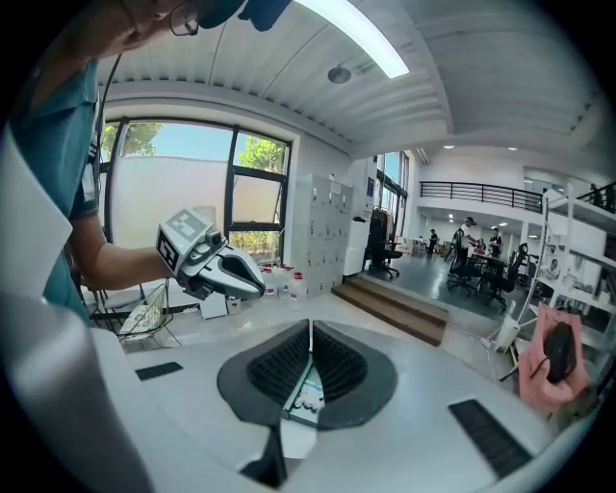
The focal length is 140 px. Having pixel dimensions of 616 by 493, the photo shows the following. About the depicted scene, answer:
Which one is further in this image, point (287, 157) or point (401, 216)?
point (401, 216)

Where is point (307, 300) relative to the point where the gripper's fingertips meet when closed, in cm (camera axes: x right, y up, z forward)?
(-2.1, -146.1, 362.4)

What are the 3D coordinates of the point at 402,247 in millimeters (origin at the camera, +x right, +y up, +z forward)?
(6287, -234, 8678)

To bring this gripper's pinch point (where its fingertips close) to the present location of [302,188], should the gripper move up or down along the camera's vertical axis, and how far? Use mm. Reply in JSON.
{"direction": "up", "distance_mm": 1453}

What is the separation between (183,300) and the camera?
2.61 metres

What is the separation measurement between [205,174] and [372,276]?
5595mm

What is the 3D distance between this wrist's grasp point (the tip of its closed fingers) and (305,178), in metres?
3.67

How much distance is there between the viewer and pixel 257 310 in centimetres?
313.1

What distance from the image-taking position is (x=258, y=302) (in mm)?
3433

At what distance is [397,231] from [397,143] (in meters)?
7.76

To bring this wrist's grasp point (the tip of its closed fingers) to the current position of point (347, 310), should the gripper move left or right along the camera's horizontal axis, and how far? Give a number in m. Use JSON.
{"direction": "right", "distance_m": 0.994}

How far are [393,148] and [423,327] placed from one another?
4.74 metres

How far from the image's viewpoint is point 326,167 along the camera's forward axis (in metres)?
4.14

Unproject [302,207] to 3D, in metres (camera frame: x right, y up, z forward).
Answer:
(-0.144, 0.911, 3.501)

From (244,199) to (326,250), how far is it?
8.406 ft

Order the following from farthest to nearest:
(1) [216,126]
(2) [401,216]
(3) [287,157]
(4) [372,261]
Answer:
(2) [401,216] > (4) [372,261] > (3) [287,157] > (1) [216,126]

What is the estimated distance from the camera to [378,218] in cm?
586.4

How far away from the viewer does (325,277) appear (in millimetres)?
4032

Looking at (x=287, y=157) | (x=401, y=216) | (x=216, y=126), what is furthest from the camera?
(x=401, y=216)

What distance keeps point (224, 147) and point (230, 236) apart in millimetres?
2303

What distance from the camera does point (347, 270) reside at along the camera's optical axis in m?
4.43

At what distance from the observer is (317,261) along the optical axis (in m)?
3.73

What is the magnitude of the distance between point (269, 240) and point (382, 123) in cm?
464.6

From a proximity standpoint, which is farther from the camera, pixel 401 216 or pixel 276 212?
pixel 401 216

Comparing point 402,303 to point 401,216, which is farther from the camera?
point 401,216

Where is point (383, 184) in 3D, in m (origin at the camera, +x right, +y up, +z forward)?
(4.110, 3.294, 7.097)

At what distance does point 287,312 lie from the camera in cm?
318.4
